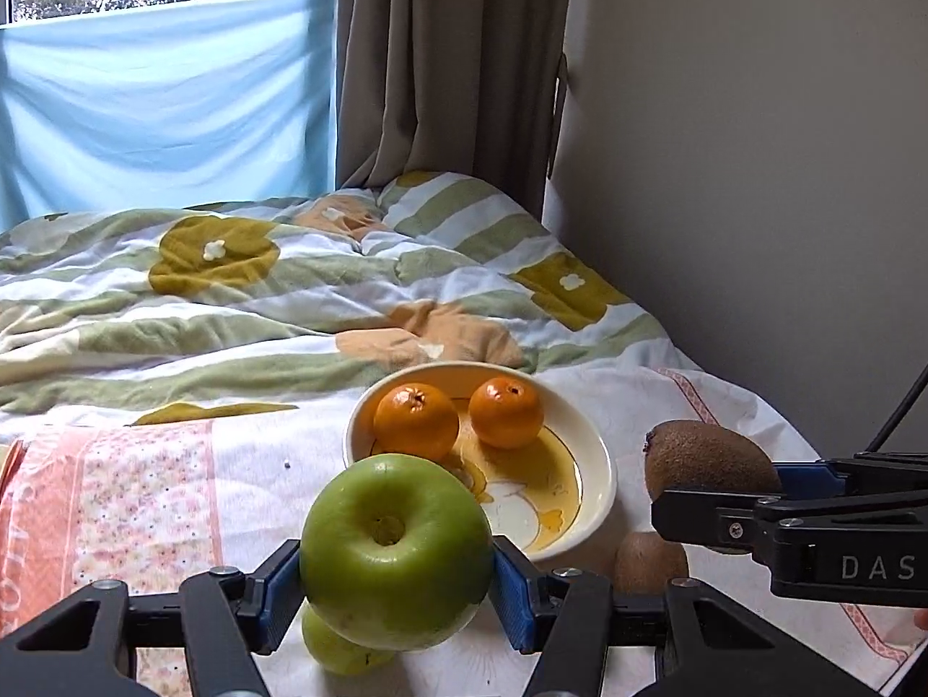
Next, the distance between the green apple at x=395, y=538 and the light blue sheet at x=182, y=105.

approx. 155.1 centimeters

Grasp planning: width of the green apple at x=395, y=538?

approx. 4.6 centimeters

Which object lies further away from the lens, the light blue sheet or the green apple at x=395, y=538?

the light blue sheet

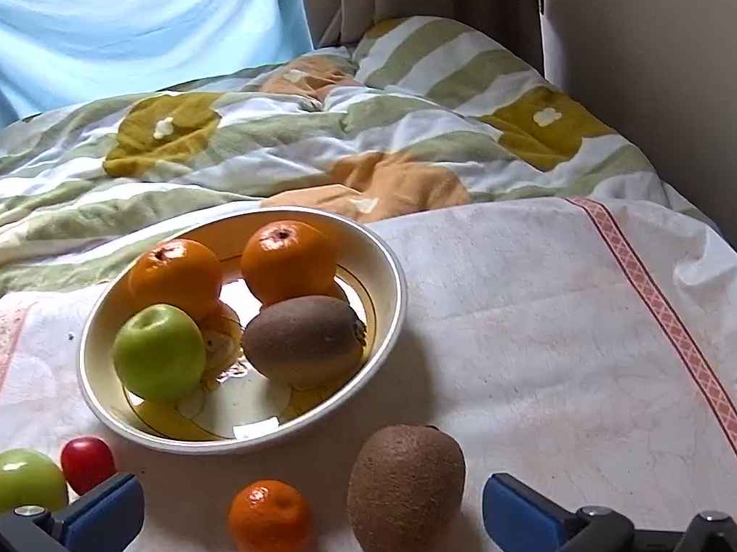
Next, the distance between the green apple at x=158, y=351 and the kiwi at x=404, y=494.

approx. 14.8 centimeters

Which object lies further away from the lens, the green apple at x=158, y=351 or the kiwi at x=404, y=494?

the green apple

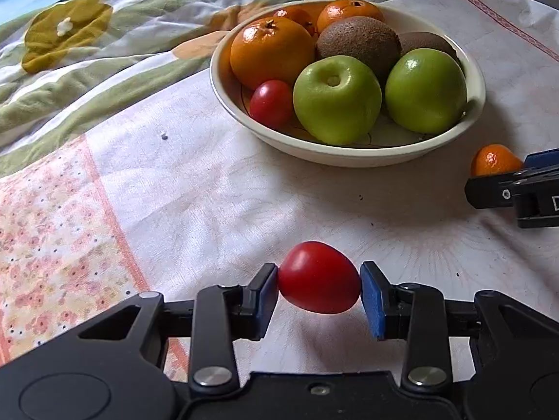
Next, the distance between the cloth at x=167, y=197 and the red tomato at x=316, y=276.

approx. 12.7 centimeters

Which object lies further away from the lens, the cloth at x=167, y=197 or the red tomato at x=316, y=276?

the cloth

